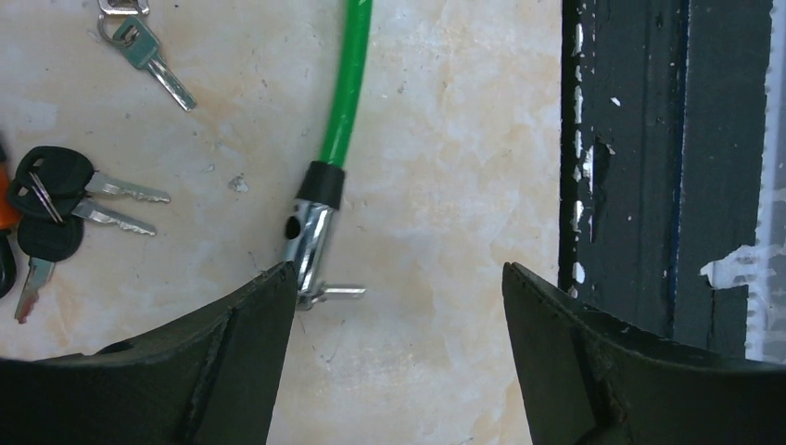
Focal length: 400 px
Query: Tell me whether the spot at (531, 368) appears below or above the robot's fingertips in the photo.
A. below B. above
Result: A
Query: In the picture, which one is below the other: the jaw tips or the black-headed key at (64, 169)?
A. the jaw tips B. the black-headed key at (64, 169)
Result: A
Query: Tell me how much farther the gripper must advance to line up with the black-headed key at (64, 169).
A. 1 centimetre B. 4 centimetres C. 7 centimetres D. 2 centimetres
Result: B
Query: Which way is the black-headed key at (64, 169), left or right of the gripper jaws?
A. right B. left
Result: B
